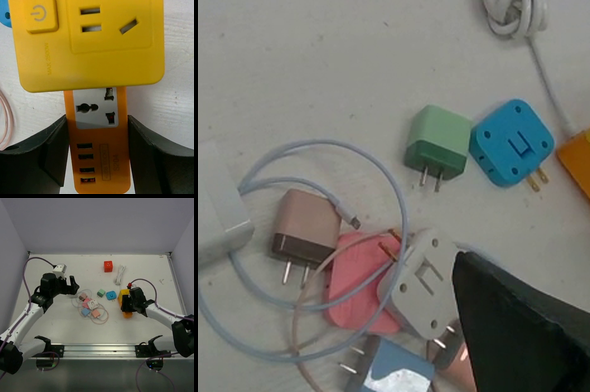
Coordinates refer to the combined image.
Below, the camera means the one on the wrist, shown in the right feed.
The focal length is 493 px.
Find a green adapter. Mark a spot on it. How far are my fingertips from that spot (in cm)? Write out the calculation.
Where the fingertips would meet: pixel (309, 259), depth ≈ 14.8 cm
Green adapter: pixel (437, 142), depth ≈ 35.7 cm
Ahead = object depth − fingertip depth = 35.7 − 14.8 = 20.9 cm
Right of the fingertips ≈ 8.1 cm
Down from the fingertips ≈ -5.0 cm
Total distance = √(ahead² + right² + down²) = √(20.9² + 8.1² + (-5.0)²) = 23.0 cm
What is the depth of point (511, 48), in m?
0.434
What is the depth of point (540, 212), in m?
0.400
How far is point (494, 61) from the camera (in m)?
0.425
